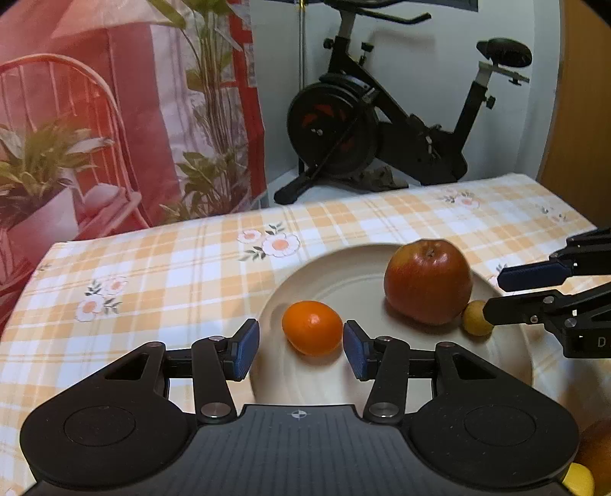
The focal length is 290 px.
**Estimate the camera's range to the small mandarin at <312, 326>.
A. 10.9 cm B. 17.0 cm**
B

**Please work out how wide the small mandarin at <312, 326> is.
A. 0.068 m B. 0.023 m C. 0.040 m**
C

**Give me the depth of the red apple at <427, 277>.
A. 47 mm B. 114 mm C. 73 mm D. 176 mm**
D

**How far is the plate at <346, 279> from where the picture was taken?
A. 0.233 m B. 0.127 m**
A

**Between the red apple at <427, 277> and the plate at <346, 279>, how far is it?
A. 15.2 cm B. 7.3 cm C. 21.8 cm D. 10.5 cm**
B

